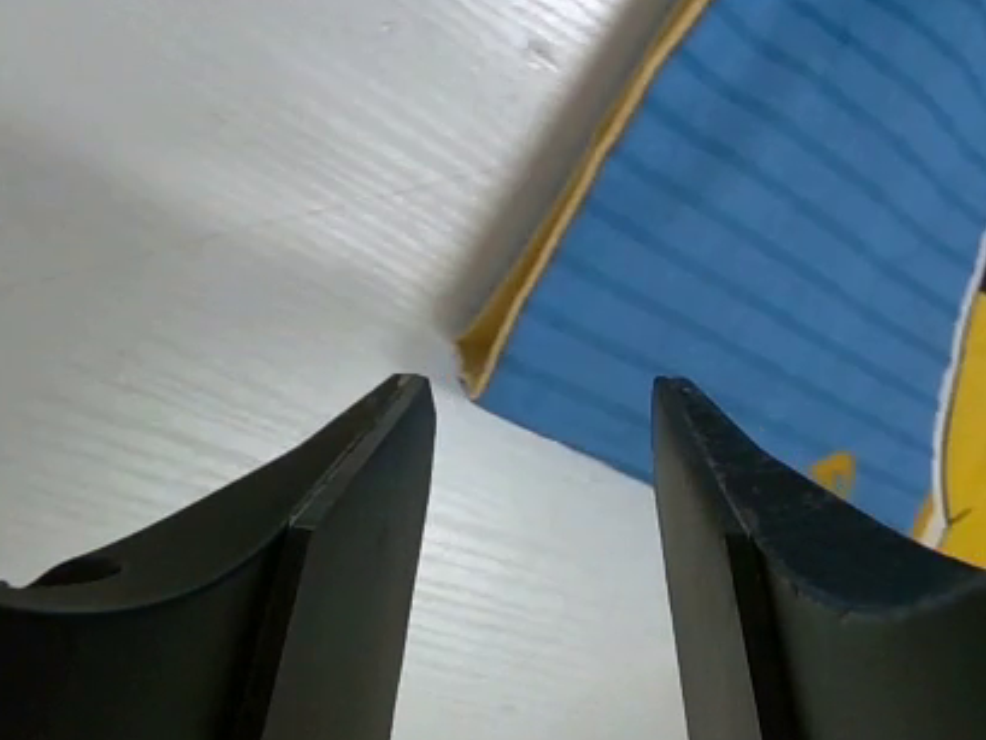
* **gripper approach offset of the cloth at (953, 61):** 9.5 cm
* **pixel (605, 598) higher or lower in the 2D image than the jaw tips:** lower
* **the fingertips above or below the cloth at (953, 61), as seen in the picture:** below
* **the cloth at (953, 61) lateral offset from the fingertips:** 9.4 cm to the right
